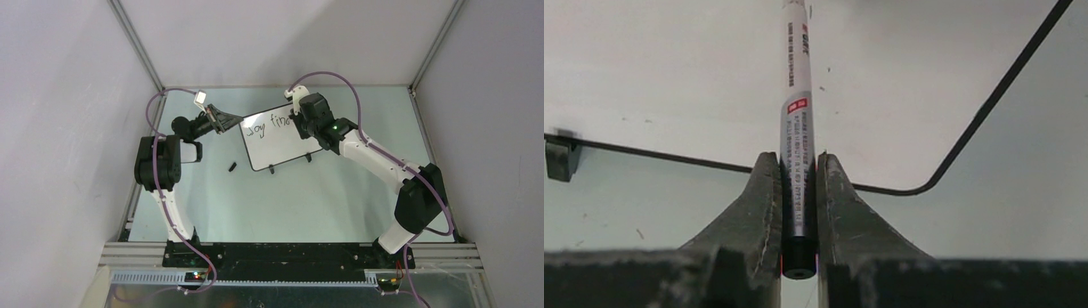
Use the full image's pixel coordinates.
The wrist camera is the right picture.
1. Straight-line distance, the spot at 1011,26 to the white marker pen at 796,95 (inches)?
4.9
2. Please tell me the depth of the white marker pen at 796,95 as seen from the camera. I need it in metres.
0.146
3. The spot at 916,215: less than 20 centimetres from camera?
no
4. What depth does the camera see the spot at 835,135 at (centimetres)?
27.7
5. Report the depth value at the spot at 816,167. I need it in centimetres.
12.6
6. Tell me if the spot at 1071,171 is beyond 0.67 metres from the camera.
no
